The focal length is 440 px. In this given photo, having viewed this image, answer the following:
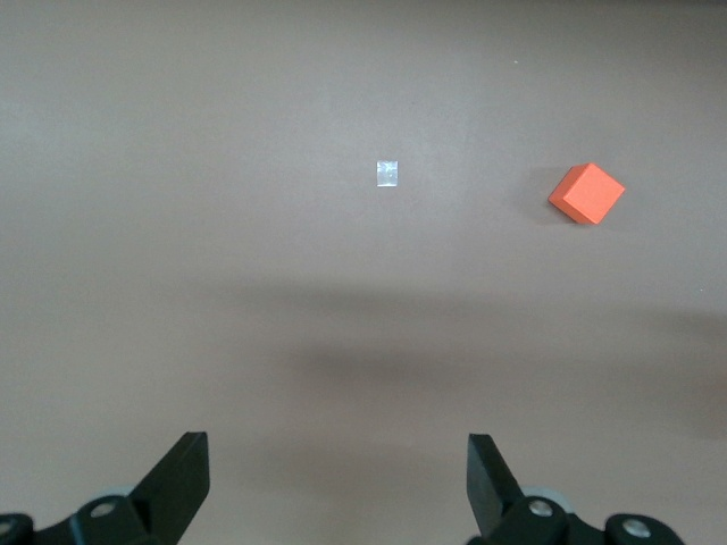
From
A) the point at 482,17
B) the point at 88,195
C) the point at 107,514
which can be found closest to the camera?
the point at 107,514

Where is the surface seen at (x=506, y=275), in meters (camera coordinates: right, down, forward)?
(0.171, -0.003, 0.542)

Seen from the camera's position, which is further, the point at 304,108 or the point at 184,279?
the point at 184,279

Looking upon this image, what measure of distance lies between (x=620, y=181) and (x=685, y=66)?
0.463 feet

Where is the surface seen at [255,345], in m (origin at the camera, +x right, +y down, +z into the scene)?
(-0.145, 0.089, 0.570)

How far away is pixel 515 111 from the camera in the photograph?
20.14 inches

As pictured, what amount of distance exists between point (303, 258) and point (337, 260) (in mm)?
43

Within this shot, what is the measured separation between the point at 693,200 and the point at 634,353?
0.648 feet

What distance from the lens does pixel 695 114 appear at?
0.504 metres

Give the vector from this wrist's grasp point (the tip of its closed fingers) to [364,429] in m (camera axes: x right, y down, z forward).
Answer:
(0.006, 0.140, 0.419)

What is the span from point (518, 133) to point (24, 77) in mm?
596

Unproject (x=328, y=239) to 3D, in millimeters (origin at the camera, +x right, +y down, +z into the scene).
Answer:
(-47, -47, 544)

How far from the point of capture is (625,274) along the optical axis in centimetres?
53.6

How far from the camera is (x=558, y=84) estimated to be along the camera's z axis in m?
0.505

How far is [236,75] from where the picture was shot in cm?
51.7

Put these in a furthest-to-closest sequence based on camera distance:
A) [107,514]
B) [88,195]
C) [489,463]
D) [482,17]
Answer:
1. [88,195]
2. [482,17]
3. [489,463]
4. [107,514]

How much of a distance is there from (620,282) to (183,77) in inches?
23.00

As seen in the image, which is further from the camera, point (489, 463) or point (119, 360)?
point (119, 360)

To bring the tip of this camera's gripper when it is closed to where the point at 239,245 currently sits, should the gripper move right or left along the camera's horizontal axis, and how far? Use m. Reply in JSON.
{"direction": "left", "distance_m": 0.150}

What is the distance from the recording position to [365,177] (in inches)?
20.89

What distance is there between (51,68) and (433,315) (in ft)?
1.807

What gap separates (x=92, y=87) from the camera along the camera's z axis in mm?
526

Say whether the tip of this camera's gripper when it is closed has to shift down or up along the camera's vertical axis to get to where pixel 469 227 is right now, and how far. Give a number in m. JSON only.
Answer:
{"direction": "up", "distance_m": 0.123}

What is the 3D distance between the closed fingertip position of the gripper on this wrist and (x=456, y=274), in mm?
405

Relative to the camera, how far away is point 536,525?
9.8 cm

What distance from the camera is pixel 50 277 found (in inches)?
22.34
